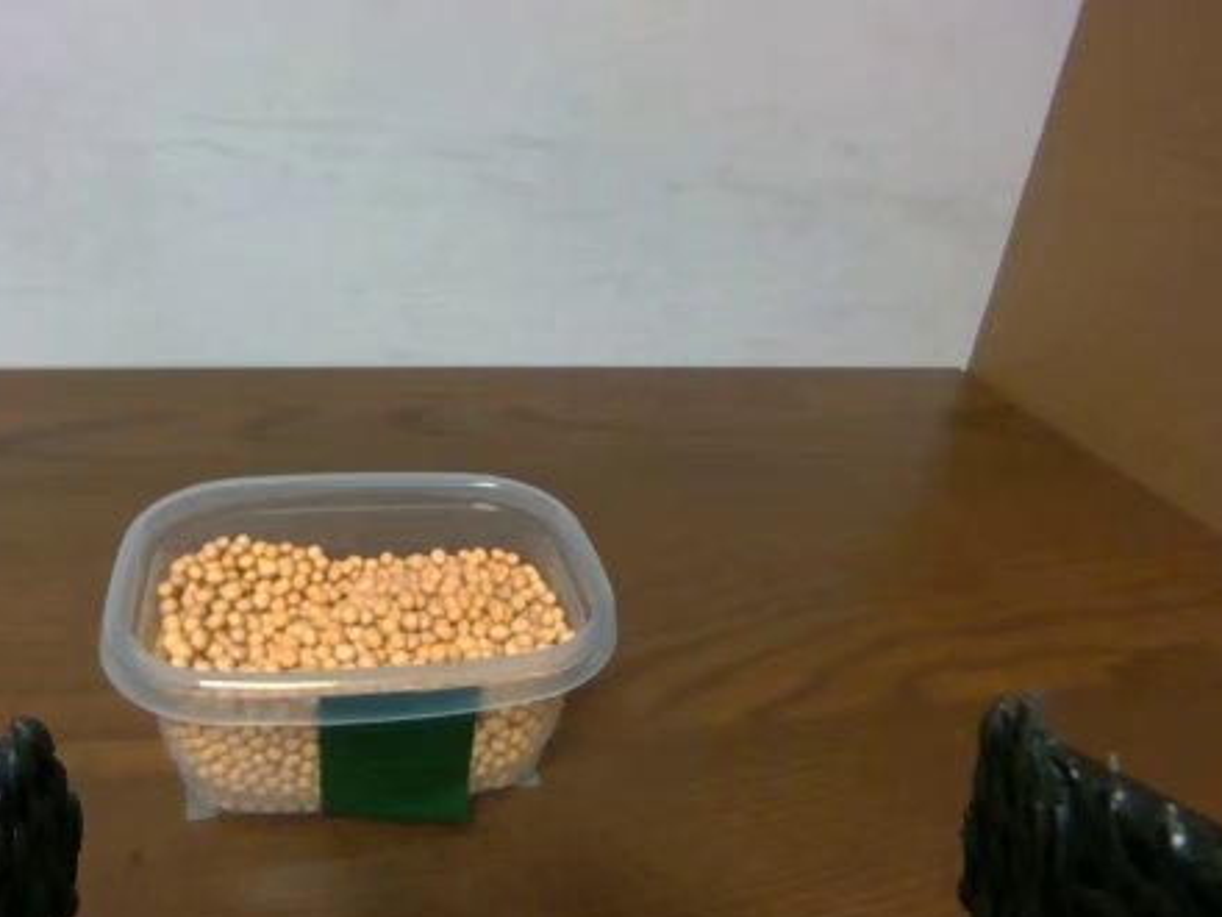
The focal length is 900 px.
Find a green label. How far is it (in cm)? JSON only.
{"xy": [390, 762], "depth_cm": 27.3}
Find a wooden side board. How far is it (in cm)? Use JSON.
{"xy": [1192, 320], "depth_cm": 54.5}
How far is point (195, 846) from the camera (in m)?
0.281
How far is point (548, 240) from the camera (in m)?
0.608
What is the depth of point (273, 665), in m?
0.273
